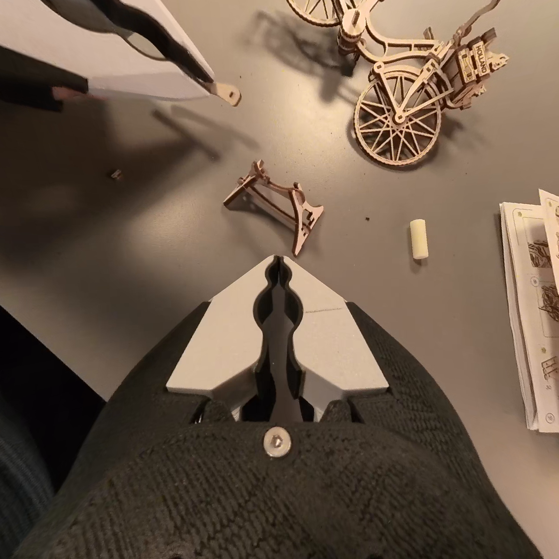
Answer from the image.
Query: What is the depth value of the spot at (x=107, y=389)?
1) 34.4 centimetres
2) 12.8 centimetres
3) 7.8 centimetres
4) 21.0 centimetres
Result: 2) 12.8 centimetres
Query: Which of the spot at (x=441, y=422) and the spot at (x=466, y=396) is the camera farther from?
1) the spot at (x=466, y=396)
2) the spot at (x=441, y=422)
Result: 1) the spot at (x=466, y=396)
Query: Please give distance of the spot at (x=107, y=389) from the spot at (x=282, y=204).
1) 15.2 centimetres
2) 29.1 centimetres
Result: 1) 15.2 centimetres
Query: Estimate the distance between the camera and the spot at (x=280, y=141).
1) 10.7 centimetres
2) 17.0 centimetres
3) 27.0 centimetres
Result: 2) 17.0 centimetres
